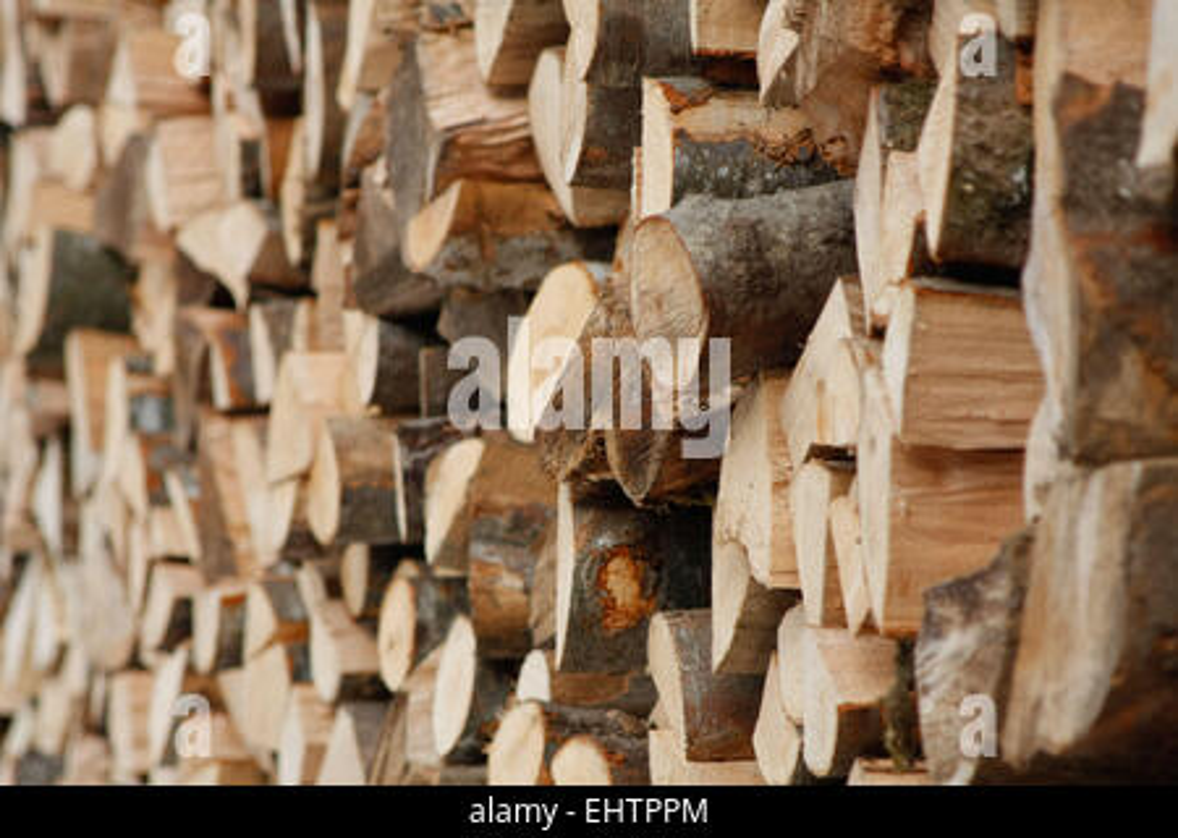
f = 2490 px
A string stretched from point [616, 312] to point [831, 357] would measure 0.2 m.
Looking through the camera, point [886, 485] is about 1.3 m away.
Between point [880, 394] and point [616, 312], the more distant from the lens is point [616, 312].
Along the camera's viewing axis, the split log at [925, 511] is 1.3 m out.
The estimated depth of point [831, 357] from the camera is 1.4 m.
